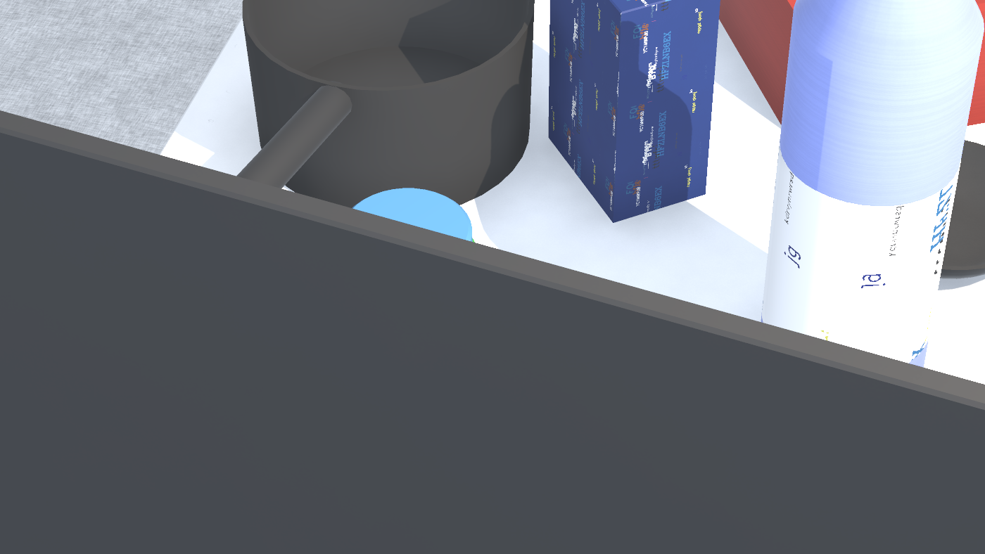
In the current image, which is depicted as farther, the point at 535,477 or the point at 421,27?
the point at 421,27

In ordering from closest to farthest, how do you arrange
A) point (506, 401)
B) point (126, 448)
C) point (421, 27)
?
point (506, 401) < point (126, 448) < point (421, 27)

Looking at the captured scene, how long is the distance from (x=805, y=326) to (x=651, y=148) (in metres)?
0.180

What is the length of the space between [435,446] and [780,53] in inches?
30.07

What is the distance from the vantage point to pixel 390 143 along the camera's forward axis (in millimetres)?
1217

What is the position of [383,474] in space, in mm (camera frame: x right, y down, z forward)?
(-30, 54, 592)

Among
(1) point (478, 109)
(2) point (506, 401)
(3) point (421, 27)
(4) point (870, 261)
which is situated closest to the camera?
(2) point (506, 401)

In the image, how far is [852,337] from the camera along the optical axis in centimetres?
108.1

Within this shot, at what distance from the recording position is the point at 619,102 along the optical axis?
119.0cm

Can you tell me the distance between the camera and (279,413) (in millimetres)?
593

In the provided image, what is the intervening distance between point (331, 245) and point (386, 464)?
0.077 m

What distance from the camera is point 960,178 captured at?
1.259 meters

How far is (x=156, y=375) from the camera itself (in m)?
0.605

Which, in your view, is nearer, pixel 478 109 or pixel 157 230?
pixel 157 230

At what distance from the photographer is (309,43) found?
1.345 m

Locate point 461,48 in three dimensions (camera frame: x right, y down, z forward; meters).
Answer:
(-0.020, -0.144, 1.361)

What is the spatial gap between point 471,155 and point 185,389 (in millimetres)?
652

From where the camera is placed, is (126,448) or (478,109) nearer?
(126,448)

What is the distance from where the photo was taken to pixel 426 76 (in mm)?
1349

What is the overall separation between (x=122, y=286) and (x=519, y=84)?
26.90 inches

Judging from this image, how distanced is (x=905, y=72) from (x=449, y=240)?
48.9 cm

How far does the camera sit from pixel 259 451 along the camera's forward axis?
608 millimetres

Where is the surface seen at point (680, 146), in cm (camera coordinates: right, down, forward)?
(10.8, -7.5, 123.3)
